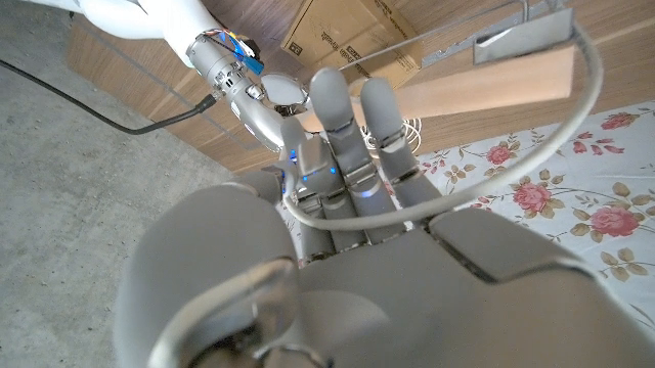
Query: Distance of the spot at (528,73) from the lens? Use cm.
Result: 14.5
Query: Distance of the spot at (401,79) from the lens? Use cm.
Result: 41.1
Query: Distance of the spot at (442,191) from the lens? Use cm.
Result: 59.1
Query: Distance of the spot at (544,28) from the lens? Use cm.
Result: 13.9
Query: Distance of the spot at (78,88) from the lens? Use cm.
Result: 66.3
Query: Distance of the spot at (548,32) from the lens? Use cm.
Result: 13.9
